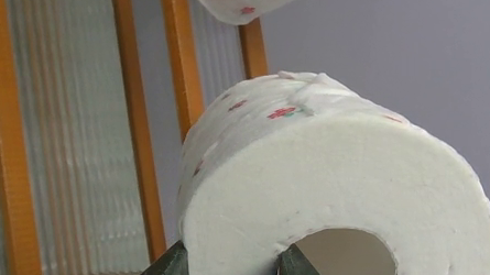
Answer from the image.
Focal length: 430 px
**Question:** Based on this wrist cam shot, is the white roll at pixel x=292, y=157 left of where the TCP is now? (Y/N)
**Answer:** N

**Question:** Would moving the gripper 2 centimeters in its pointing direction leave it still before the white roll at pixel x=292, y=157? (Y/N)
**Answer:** N

